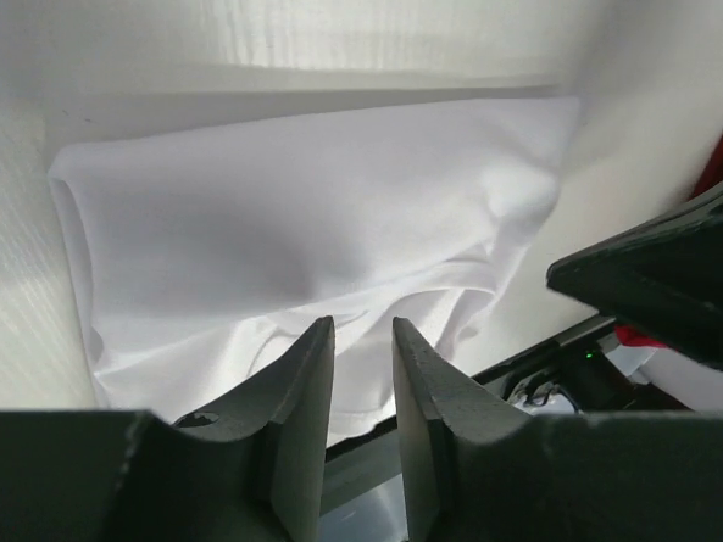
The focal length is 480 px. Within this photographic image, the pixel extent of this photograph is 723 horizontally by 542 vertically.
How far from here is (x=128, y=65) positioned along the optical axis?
12.4cm

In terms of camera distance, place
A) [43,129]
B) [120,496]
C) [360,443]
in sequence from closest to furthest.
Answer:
[120,496] → [43,129] → [360,443]

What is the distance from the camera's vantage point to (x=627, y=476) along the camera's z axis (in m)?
0.030

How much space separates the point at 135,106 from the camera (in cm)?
13.2

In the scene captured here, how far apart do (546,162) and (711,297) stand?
81mm

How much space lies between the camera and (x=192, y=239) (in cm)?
13.7

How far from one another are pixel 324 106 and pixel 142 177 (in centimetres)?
6.5

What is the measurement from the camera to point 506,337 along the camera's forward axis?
1.360 ft

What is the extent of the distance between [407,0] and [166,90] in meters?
0.079

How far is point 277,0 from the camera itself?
13.0 cm

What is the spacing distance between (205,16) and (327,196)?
5.8 cm

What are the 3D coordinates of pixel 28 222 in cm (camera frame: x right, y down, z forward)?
(-9.8, -1.4, 14.0)

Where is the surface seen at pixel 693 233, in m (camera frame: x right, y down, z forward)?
(0.123, -0.014, 0.174)

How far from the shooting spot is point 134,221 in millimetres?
130

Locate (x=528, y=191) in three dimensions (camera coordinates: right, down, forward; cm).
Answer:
(6.8, -3.2, 19.4)

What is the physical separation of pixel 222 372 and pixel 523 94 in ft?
0.570

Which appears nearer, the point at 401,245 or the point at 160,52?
the point at 160,52

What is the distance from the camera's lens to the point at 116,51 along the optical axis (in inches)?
4.74

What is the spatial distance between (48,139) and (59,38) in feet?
0.089

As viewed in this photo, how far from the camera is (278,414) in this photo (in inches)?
3.05

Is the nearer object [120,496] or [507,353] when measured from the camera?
[120,496]

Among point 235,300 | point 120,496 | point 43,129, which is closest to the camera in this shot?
point 120,496

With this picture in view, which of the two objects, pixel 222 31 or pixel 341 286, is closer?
pixel 222 31
